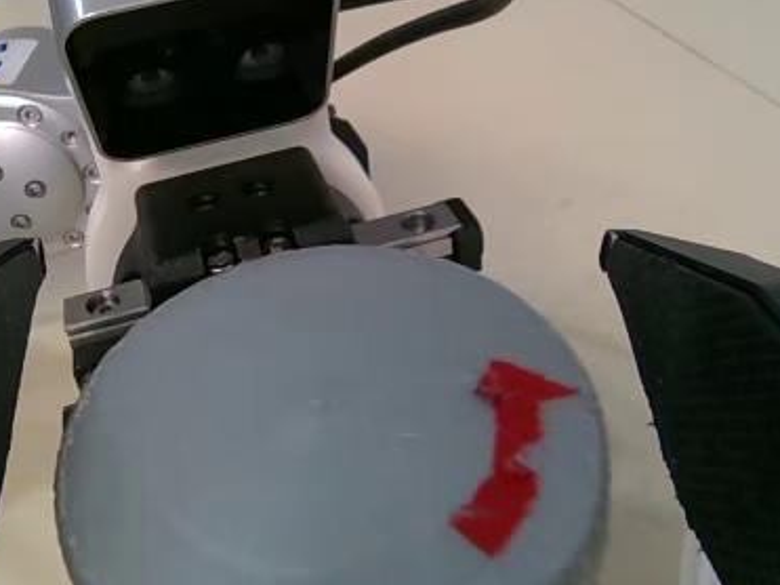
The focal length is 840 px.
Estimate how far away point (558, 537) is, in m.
0.064
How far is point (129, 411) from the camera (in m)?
0.079
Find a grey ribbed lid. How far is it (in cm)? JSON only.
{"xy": [278, 449], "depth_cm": 7.1}
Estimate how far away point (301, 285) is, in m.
0.086
